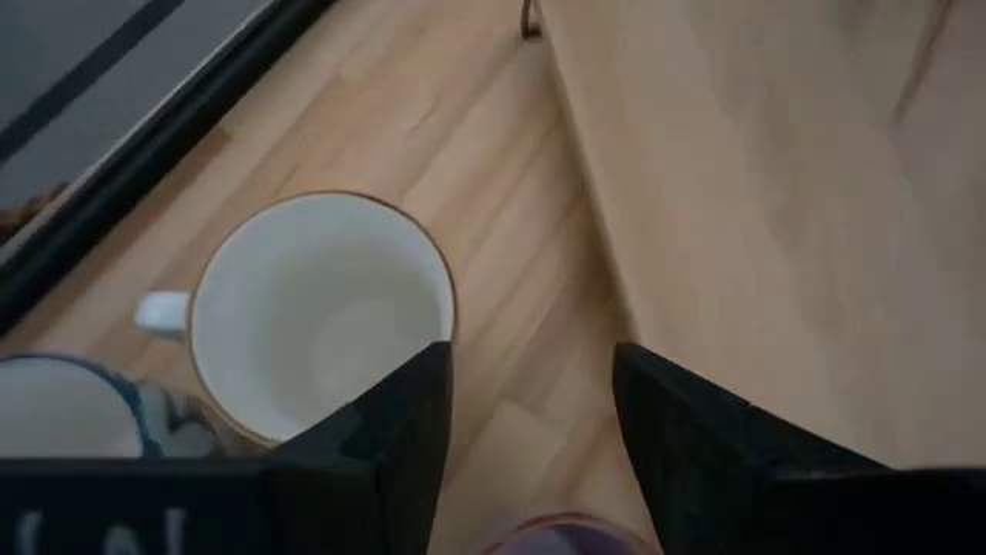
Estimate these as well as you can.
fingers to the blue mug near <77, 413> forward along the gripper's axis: 5.0 cm
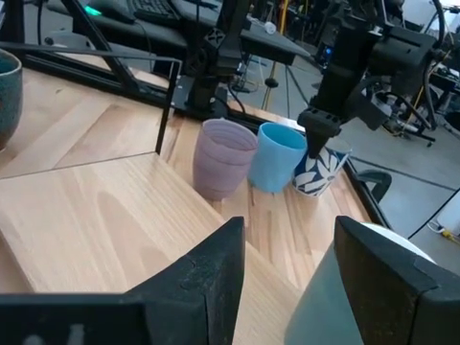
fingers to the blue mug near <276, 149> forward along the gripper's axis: 39.0 cm
